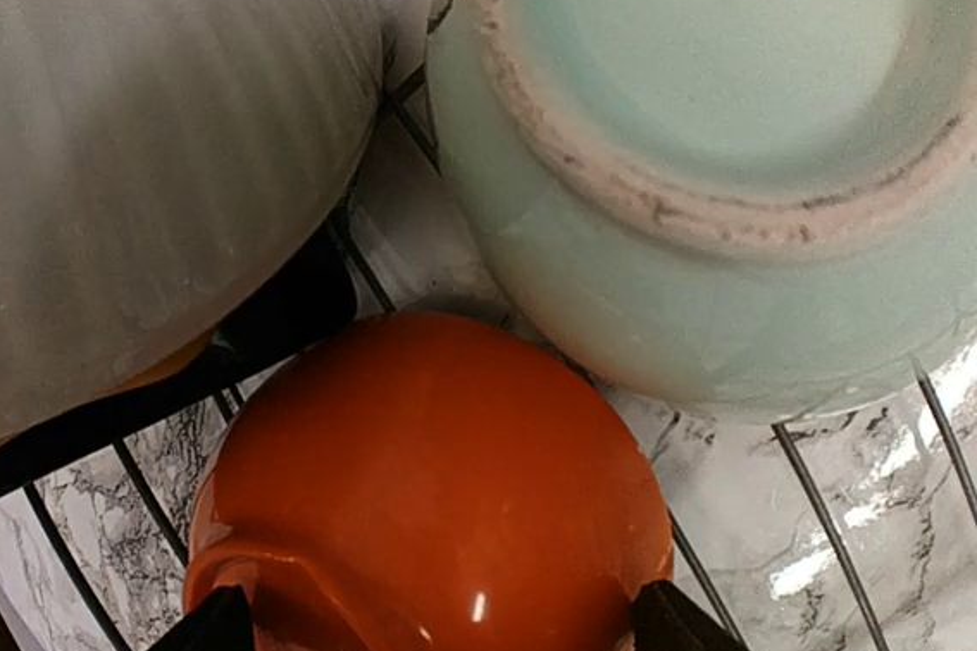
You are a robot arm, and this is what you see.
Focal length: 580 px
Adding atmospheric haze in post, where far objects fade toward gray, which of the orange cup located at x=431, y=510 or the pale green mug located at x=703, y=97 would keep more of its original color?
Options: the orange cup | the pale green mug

the pale green mug

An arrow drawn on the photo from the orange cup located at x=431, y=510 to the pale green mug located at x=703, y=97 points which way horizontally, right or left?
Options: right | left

right

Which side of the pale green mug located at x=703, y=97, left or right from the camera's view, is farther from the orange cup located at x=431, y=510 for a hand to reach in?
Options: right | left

right

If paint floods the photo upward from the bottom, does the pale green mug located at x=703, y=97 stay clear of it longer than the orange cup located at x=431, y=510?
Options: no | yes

yes

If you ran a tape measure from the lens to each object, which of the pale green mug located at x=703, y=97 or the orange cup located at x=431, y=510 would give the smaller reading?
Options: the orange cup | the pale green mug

the pale green mug

